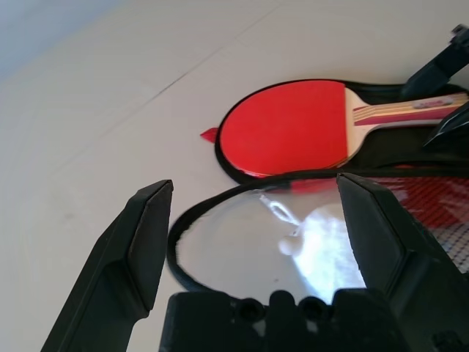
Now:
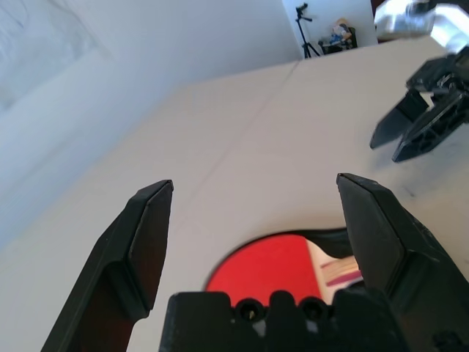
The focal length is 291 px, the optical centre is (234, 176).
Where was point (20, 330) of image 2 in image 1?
[53, 125]
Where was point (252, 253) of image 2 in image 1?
[286, 97]
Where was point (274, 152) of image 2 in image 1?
[333, 17]
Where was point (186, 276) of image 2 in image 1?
[215, 108]
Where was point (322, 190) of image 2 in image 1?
[375, 58]
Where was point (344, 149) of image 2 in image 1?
[415, 24]
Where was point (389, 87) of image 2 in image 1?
out of view
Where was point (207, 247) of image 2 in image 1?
[241, 89]
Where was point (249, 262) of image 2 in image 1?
[281, 104]
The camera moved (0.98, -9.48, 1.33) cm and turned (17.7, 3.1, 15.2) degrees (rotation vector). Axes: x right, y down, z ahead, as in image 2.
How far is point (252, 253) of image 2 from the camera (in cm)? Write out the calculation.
Same point in image 1: (286, 97)
Lens distortion: small
Without the rotation = (286, 97) rotated by (-17.7, -3.1, -15.2) degrees = (258, 180)
Parallax in y = 180 - 253 = -73 px
Pixels from centre = 180 - 176 = 4 px
Depth = (focal length * move down - pixels from centre * move ahead) / parallax = (291 * (-9.48) - 4 * 1.33) / (-73) = (-2758.68 - 5.32) / (-73) = -2764 / (-73) = 37.9 cm
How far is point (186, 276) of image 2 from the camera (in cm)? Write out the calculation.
Same point in image 1: (215, 108)
Lens distortion: small
Without the rotation = (215, 108) rotated by (-17.7, -3.1, -15.2) degrees = (195, 207)
Parallax in y = 207 - 276 = -69 px
Pixels from centre = 207 - 176 = 31 px
Depth = (focal length * move down - pixels from centre * move ahead) / parallax = (291 * (-9.48) - 31 * 1.33) / (-69) = (-2758.68 - 41.23) / (-69) = -2799.91 / (-69) = 40.6 cm
